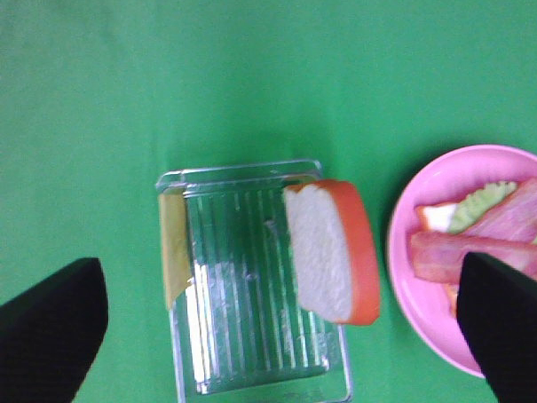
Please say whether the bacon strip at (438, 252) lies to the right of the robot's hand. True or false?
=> true
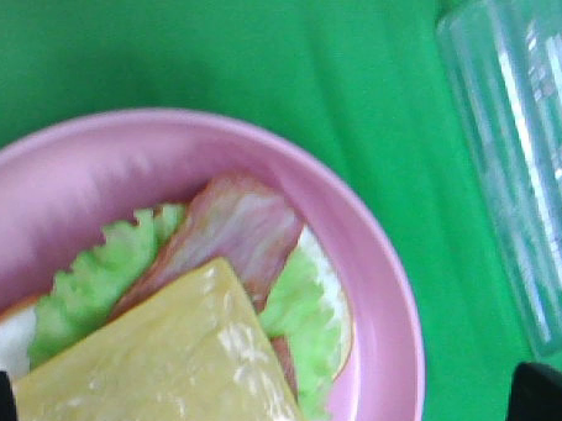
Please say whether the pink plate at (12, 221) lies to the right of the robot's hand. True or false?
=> false
